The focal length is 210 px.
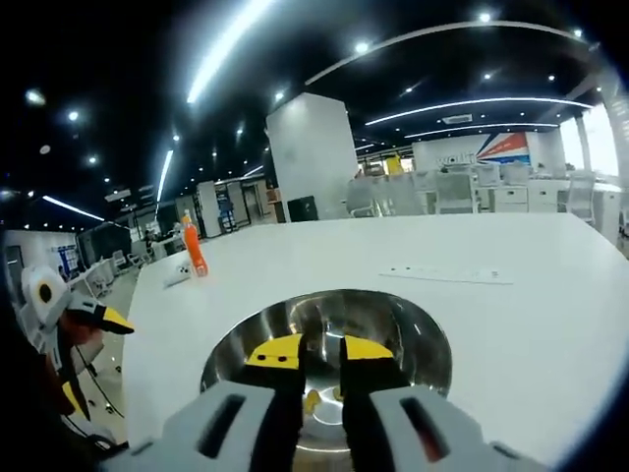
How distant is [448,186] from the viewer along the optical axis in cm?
185.3

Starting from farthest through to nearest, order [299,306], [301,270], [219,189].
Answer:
[219,189] > [301,270] > [299,306]

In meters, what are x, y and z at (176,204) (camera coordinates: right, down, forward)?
(-5.269, -1.200, 5.931)

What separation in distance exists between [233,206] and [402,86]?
18.651 ft

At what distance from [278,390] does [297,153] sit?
10.829ft

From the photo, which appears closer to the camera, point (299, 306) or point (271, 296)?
point (299, 306)

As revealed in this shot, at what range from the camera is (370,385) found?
0.061m

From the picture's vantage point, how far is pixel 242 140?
13.650 ft

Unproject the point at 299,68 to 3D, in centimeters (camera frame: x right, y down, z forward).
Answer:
(-36.2, -241.1, 220.5)

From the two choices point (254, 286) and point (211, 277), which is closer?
point (254, 286)

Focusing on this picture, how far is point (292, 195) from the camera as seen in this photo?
10.931ft

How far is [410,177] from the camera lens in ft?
6.567

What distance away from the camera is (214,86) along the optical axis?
79.88 inches

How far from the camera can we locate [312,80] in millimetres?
2495

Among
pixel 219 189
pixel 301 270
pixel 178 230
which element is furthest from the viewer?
pixel 219 189

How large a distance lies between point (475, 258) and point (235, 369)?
49.9 centimetres

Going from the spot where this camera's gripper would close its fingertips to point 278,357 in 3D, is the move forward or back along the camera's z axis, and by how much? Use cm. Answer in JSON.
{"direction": "back", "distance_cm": 4.8}

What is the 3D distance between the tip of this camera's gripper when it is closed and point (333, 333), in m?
0.083

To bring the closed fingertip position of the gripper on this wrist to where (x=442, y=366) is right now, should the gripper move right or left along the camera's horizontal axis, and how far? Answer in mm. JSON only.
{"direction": "right", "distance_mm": 67}

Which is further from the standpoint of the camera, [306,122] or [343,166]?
[343,166]

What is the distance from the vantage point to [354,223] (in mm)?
1051

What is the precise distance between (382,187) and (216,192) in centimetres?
584.4

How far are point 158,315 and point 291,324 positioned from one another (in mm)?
475

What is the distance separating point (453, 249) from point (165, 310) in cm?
80.7

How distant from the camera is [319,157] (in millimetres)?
2858

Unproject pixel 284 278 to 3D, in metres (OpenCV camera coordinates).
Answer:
(-0.106, 0.108, 0.534)

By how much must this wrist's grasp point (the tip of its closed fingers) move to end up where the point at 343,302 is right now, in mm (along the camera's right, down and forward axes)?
(9, 15, 90)
